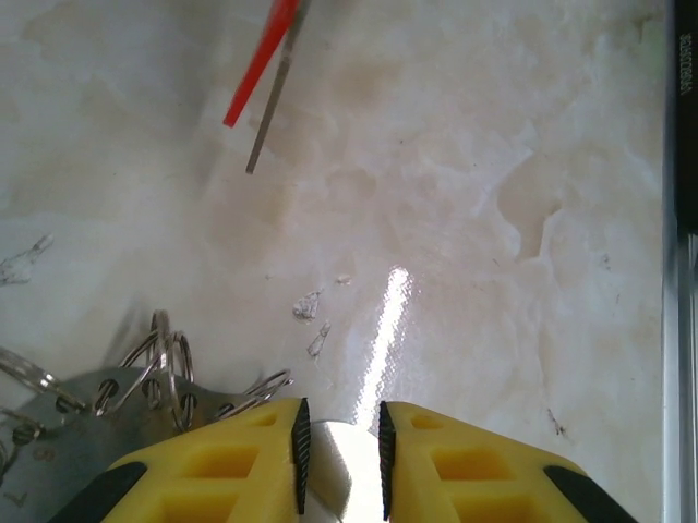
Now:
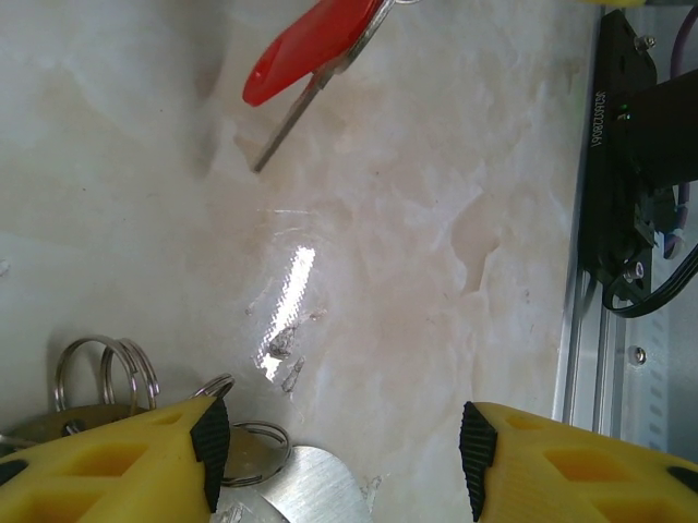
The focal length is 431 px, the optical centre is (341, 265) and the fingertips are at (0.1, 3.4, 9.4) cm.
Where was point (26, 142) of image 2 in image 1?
[70, 139]
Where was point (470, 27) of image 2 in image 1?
out of view
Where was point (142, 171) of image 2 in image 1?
[164, 156]
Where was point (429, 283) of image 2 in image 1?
[473, 249]
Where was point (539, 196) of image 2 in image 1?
[611, 154]
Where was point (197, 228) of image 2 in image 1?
[216, 201]
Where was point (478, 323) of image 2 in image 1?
[541, 291]
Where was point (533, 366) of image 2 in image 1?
[626, 341]
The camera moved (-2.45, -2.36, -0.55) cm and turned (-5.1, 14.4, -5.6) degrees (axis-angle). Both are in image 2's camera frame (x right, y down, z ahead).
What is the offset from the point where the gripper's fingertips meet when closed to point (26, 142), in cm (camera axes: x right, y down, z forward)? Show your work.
Same point in image 1: (70, 139)
Lens distortion: small
Without the rotation = (70, 139) rotated by (5.1, -14.4, 5.6) degrees = (-109, 21)
Shift in x = -109 − 26 = -135 px
Pixels from centre = -109 − 341 = -450 px
Depth = (focal length × move right − pixels from centre × move ahead) ÷ shift = (431 × (-2.45) − (-450) × (-0.55)) ÷ (-135) = (-1055.95 − 247.5) ÷ (-135) = -1303.45 ÷ (-135) = 9.7 cm
Right of the camera = (x − centre x) × depth ÷ focal length = (26 − 341) × 9.7 ÷ 431 = -7.1 cm
Down from the camera = (y − centre y) × depth ÷ focal length = (142 − 265) × 9.7 ÷ 431 = -2.8 cm
From the fingertips = (right, down, depth) − fingertips = (-7.1, -2.8, 9.7) − (0.1, 3.4, 9.4) = (-7.2, -6.2, 0.3) cm
Between the fingers? no
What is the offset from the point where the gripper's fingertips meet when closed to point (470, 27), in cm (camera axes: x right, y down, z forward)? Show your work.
Same point in image 1: out of view, so can't triangulate
Estimated depth ≈ 20.1 cm
Right of the camera = (x − centre x) × depth ÷ focal length = (470 − 341) × 20.1 ÷ 431 = 6.0 cm
Down from the camera = (y − centre y) × depth ÷ focal length = (27 − 265) × 20.1 ÷ 431 = -11.1 cm
From the fingertips = (right, down, depth) − fingertips = (6.0, -11.1, 20.1) − (0.1, 3.4, 9.4) = (5.9, -14.5, 10.7) cm
Between the fingers? no
